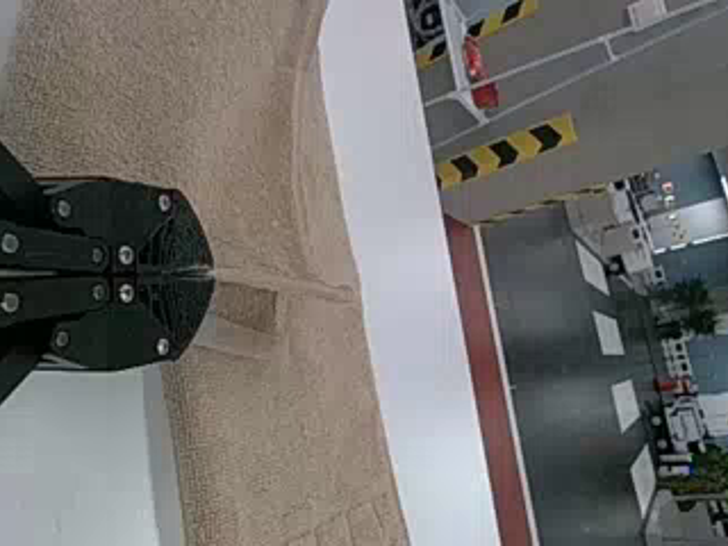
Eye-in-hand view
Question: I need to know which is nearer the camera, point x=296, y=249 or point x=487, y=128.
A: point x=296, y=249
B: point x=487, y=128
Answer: A

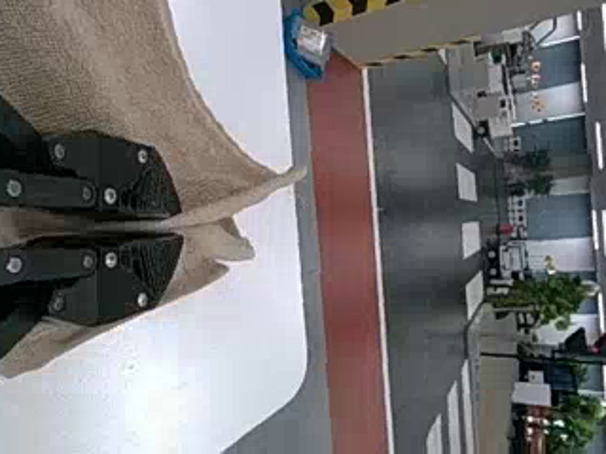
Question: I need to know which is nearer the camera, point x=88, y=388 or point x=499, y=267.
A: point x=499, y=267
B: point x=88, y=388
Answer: B

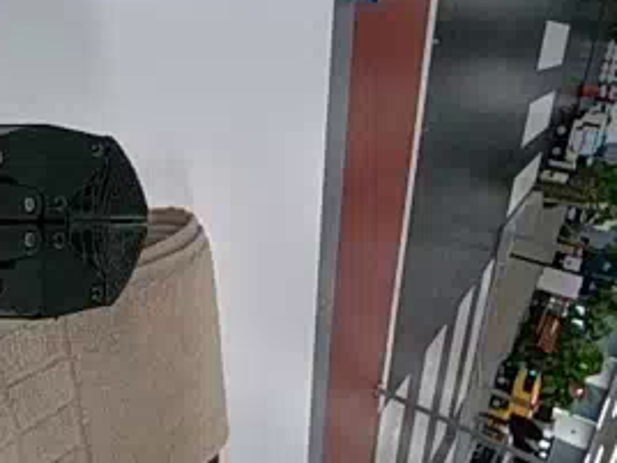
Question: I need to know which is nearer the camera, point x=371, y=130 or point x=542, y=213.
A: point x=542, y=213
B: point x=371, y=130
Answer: B

